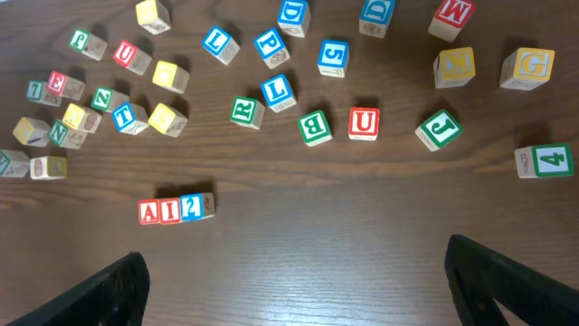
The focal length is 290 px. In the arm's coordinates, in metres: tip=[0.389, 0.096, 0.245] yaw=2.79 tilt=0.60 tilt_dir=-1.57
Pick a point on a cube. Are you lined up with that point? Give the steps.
Cube: pixel (527, 67)
Going straight down, the gripper lands at: (338, 219)
Gap right in the image: about 0.186 m
Gap up in the image: about 0.149 m
Image right, in the arm's axes = (cos(yaw), sin(yaw)) = (cos(2.79), sin(2.79)) = (-0.939, 0.344)
Image up, in the arm's axes = (-sin(yaw), cos(yaw)) = (-0.344, -0.939)
Move = gap right * image right + gap up * image up = 0.186 * (-0.939, 0.344) + 0.149 * (-0.344, -0.939) = (-0.226, -0.076) m
New position = tip + move = (0.389, 0.096) + (-0.226, -0.076) = (0.163, 0.020) m
Length of the move = sqrt((-0.226)^2 + (-0.076)^2) = 0.238 m
Lined up (within 0.02 m)? 0.238 >= 0.02, so no
